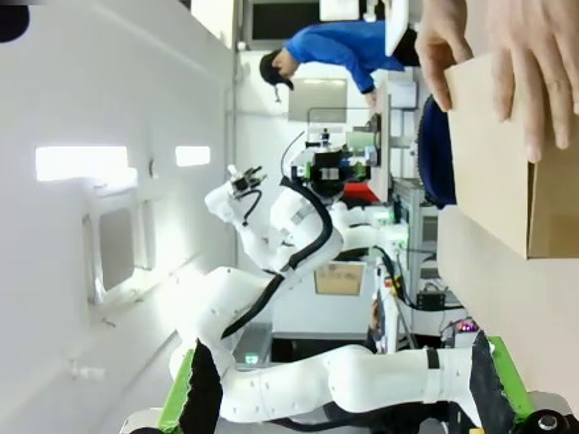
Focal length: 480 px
<question>Which of these two is further from the camera: the point at column 168, row 358, the box at column 575, row 190? Answer in a sentence.</question>
<answer>That would be the point at column 168, row 358.</answer>
<question>Depth of the point at column 181, row 136 minus depth of the point at column 460, row 255, in metres? Tell me briefly.</question>
<answer>Looks like 3.48 m.</answer>
<question>Is the point at column 5, row 177 further away from the camera than the point at column 180, row 190? Yes or no?</question>
<answer>no</answer>
<question>I'm wondering how far the point at column 180, row 190 is from the point at column 406, row 217. Give it in metres. Answer in a sentence.</question>
<answer>They're about 2.60 m apart.</answer>
<question>What's the 3D distance the point at column 5, row 177 to the box at column 575, row 190, in metres? Tell me briefly.</question>
<answer>~2.27 m</answer>
<question>Find the distance between the point at column 526, row 296 and the camera. Give it in metres. Tell me briefly.</question>
<answer>Looks like 0.56 m.</answer>
